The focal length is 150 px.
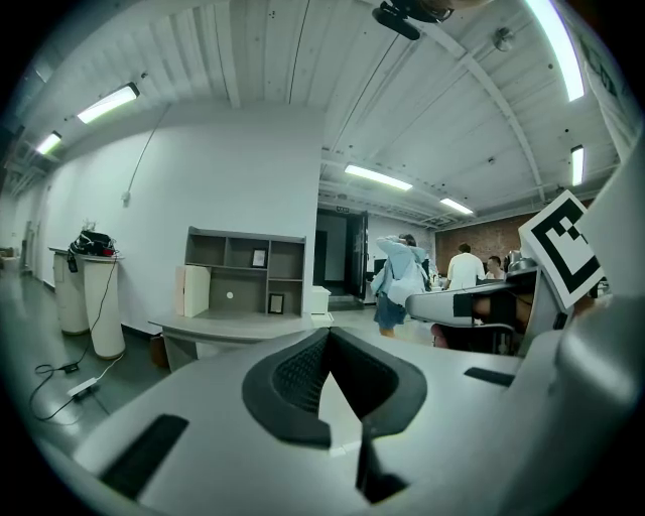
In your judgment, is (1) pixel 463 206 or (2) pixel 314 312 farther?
(1) pixel 463 206

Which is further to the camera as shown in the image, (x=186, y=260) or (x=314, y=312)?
(x=314, y=312)

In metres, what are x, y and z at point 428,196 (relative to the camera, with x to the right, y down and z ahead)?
(2.257, -1.299, 2.819)

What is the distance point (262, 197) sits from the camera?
114.7 centimetres

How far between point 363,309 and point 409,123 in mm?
3920

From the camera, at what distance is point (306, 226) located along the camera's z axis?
1.247 m

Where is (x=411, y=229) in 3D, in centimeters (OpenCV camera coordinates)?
(281.4, -85.6, 452.7)

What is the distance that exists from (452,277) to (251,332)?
225.1 cm

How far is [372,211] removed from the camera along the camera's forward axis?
13.103ft

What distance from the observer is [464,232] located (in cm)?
387.6

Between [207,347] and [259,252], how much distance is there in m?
0.869

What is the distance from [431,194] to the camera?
9.205 ft

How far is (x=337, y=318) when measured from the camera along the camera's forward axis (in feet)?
9.922

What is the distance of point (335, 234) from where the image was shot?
438.5 cm

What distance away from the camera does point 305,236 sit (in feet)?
3.741

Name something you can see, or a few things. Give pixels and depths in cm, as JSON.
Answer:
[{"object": "desk", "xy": [231, 325], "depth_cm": 78.1}]

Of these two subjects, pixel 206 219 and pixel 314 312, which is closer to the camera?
pixel 206 219

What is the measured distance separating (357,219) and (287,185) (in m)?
3.300
